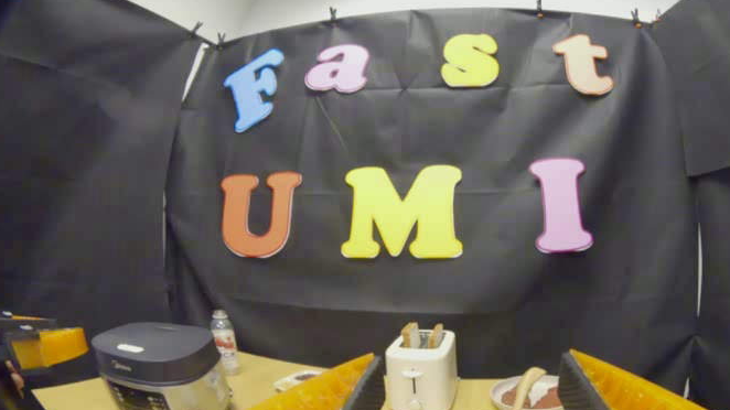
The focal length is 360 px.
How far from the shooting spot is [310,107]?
1.202 meters

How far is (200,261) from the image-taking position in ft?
3.837

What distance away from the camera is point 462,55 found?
3.590ft

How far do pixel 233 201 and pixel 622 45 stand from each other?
5.009ft

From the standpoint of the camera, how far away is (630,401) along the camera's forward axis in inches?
3.02

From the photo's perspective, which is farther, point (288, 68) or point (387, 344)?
point (288, 68)

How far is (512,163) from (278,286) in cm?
84.5

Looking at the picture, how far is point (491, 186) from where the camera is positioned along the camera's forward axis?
0.988 m

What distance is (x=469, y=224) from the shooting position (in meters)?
0.983

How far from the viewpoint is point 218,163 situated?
4.114 feet

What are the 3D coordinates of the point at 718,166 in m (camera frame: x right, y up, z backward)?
(0.986, 0.148, -0.634)

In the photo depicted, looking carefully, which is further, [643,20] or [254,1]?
[254,1]

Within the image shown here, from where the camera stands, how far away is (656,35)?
88.0 cm

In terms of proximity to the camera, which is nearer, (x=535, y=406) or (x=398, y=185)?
(x=535, y=406)

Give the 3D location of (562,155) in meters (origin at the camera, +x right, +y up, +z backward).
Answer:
(0.576, 0.174, -0.925)

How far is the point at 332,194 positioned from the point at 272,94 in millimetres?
518

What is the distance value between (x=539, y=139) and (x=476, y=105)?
0.235 m

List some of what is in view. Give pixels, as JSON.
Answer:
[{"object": "cooker", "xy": [157, 368]}]
